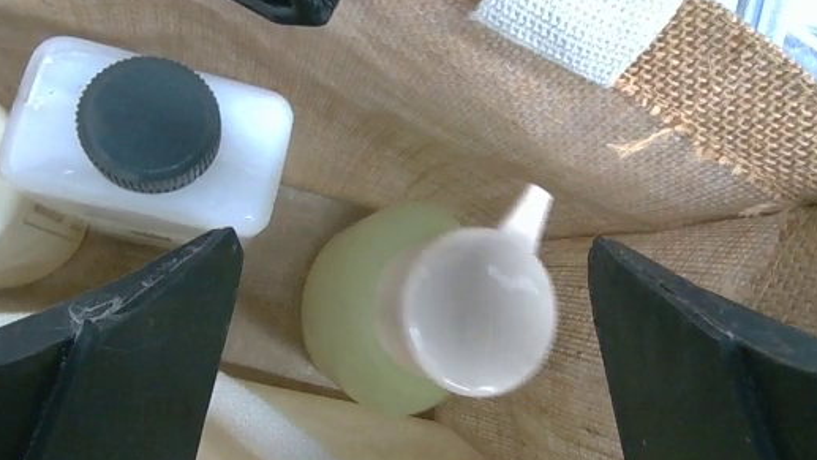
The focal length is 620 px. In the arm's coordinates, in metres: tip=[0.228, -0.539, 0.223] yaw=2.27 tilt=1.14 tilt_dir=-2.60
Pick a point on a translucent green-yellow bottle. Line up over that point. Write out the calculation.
Translucent green-yellow bottle: at (351, 324)
Going straight down, the gripper lands at: (303, 287)
Gap right in the image ≈ 0.007 m
Gap up in the image ≈ -0.019 m
Image right, in the arm's axes = (cos(yaw), sin(yaw)) = (cos(2.27), sin(2.27)) = (-0.644, 0.765)
Image up, in the arm's axes = (-sin(yaw), cos(yaw)) = (-0.765, -0.644)
Move = gap right × image right + gap up × image up = 0.007 × (-0.644, 0.765) + (-0.019) × (-0.765, -0.644) = (0.010, 0.018) m
Goal = tip + move = (0.228, -0.539) + (0.010, 0.018) = (0.238, -0.521) m
Distance to move = √(0.010² + 0.018²) = 0.021 m
Already lined up (within 0.02 m)? 0.021 ≥ 0.02, so no
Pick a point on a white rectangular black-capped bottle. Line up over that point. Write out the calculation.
White rectangular black-capped bottle: at (147, 133)
Going straight down, the gripper lands at: (303, 287)
Gap right in the image ≈ -0.064 m
Gap up in the image ≈ 0.029 m
Image right, in the arm's axes = (cos(yaw), sin(yaw)) = (cos(2.27), sin(2.27)) = (-0.644, 0.765)
Image up, in the arm's axes = (-sin(yaw), cos(yaw)) = (-0.765, -0.644)
Move = gap right × image right + gap up × image up = -0.064 × (-0.644, 0.765) + 0.029 × (-0.765, -0.644) = (0.019, -0.068) m
Goal = tip + move = (0.228, -0.539) + (0.019, -0.068) = (0.247, -0.607) m
Distance to move = √(0.019² + (-0.068)²) = 0.071 m
Already lined up (within 0.02 m)? 0.071 ≥ 0.02, so no
